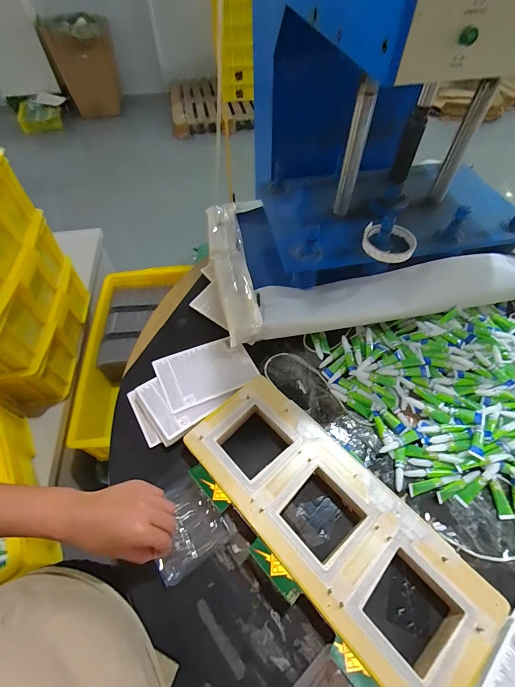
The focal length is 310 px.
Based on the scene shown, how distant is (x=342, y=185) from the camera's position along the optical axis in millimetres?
577

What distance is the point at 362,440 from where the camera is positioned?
0.517 metres

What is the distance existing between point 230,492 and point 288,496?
8.0cm

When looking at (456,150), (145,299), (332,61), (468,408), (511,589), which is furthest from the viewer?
(145,299)

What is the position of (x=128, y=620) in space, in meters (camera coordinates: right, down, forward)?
(-0.145, 0.311, 0.353)

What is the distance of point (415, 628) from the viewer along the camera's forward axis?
0.386 m

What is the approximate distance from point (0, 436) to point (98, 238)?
823 mm

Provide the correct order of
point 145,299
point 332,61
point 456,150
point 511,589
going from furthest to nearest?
point 145,299 → point 332,61 → point 456,150 → point 511,589

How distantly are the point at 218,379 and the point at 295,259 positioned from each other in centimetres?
25.5

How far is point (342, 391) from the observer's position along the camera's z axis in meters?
0.554

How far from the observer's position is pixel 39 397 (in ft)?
2.430

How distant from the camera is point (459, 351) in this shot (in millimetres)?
570

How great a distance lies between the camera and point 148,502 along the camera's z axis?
1.205 feet

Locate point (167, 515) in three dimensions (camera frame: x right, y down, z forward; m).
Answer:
(-0.108, 0.208, 0.378)

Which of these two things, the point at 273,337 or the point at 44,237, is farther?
the point at 44,237

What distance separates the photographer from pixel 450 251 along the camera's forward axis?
579 mm

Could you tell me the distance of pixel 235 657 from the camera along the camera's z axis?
0.371 m

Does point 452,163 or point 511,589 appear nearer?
point 511,589

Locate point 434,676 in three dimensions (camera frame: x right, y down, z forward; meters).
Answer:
(0.189, 0.355, 0.336)

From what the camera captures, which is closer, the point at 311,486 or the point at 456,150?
the point at 311,486

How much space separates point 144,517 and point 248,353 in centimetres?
33.8

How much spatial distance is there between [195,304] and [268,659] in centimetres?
56.3

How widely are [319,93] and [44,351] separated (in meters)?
0.870
